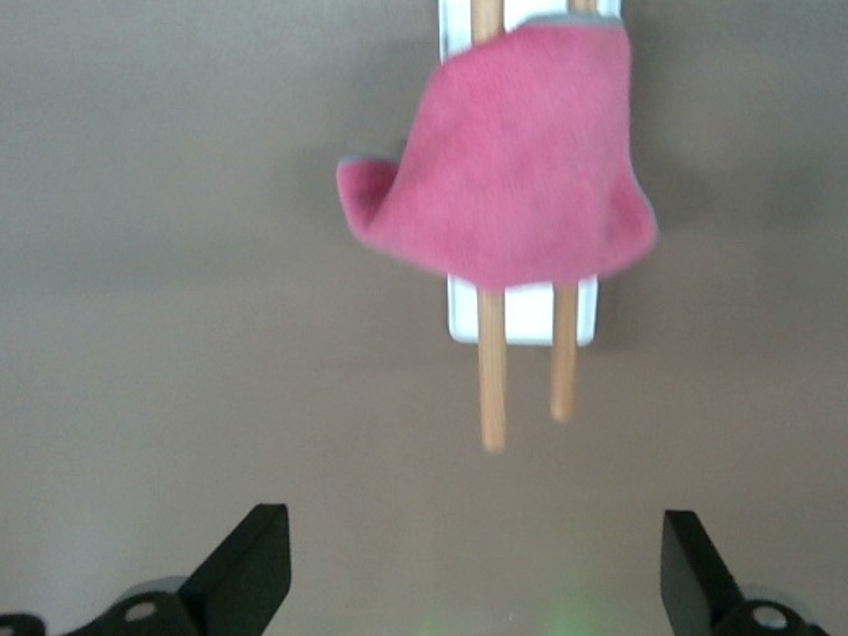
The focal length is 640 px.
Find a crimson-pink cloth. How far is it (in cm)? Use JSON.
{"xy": [513, 188], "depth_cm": 28.8}
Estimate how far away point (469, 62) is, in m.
0.269
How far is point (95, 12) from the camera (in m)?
0.383
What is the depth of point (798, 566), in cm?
57.9
